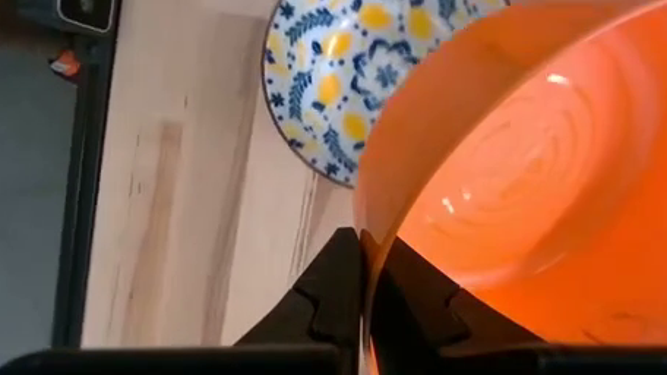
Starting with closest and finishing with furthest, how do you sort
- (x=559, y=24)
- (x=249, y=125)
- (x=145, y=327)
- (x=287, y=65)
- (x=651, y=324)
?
(x=559, y=24) → (x=651, y=324) → (x=287, y=65) → (x=249, y=125) → (x=145, y=327)

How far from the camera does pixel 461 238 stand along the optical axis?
0.469 feet

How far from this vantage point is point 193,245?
302 mm

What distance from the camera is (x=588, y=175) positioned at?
14.5 cm

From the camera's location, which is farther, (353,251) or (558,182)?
(558,182)

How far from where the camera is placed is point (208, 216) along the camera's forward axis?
299 mm

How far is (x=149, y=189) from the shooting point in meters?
0.30

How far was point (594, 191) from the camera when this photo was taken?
14.7 centimetres

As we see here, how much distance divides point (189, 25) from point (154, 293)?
173 millimetres

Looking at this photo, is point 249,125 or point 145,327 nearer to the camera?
point 249,125

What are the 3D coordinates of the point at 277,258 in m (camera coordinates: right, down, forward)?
(-0.035, 0.044, 0.298)

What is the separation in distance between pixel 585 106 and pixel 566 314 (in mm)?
62

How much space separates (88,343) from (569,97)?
1.068ft

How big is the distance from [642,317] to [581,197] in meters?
0.04

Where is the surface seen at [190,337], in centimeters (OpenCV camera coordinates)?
(-9.4, 9.8, 31.3)

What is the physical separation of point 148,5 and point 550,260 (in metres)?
0.27

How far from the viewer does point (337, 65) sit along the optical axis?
26.5cm

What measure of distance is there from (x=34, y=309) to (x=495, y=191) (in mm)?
1130

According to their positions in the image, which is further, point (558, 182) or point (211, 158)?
point (211, 158)

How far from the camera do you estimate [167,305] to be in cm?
31.0

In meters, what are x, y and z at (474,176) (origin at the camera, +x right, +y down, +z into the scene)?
(0.039, -0.003, 0.134)

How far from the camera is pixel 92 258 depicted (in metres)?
0.31

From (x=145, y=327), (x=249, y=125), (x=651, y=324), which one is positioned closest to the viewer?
(x=651, y=324)
